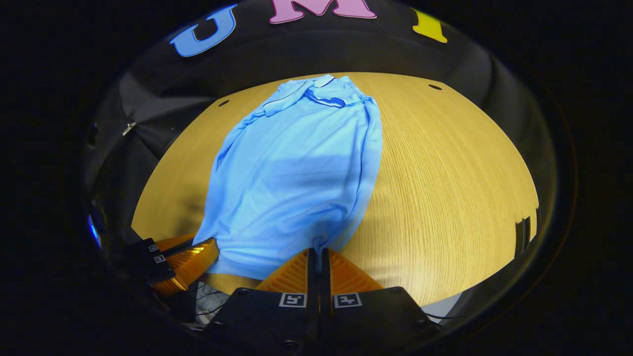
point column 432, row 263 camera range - 11 centimetres
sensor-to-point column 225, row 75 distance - 45 centimetres
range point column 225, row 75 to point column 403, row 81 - 71 centimetres
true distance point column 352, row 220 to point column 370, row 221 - 2 centimetres
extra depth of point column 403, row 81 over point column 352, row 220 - 23 centimetres
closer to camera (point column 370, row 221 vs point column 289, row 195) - point column 370, row 221
